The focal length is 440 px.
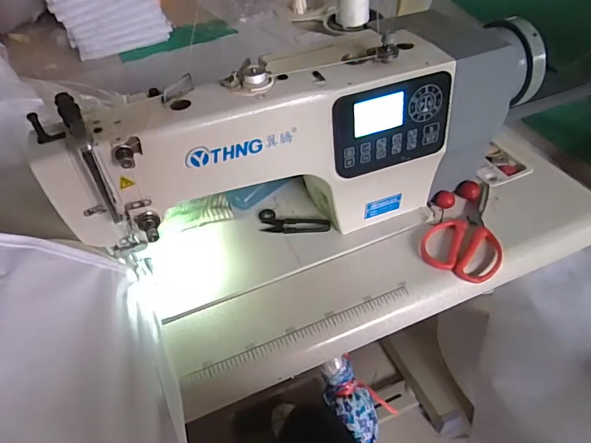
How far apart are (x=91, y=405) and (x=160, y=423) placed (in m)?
0.072

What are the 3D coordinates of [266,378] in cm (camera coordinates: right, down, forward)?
(-3.3, 17.8, 50.3)

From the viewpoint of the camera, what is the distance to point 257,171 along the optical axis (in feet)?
1.661

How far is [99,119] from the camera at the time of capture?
1.456ft

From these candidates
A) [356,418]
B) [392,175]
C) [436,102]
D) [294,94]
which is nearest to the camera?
[294,94]

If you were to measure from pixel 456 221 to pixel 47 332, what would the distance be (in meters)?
0.529

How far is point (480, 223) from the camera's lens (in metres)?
0.631

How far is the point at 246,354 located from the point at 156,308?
130 mm

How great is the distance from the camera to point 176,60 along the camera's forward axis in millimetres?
2665

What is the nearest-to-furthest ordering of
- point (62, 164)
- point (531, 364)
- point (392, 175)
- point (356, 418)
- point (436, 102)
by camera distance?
1. point (62, 164)
2. point (436, 102)
3. point (392, 175)
4. point (356, 418)
5. point (531, 364)

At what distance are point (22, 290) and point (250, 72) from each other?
338mm

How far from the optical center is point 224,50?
2.739 m

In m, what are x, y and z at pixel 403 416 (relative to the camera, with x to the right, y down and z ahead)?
(0.285, 0.514, 1.169)

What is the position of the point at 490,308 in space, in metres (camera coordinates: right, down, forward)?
(0.380, 0.169, 0.869)

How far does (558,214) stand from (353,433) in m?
0.440

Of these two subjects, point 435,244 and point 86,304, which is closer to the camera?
point 86,304

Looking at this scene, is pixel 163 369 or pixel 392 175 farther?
pixel 392 175

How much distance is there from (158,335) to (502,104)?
0.522 meters

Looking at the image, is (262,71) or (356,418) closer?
(262,71)

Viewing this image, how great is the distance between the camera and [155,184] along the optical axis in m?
0.462

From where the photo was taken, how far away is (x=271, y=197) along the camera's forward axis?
68.8 cm

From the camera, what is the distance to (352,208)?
23.81 inches

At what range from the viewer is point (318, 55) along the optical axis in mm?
540
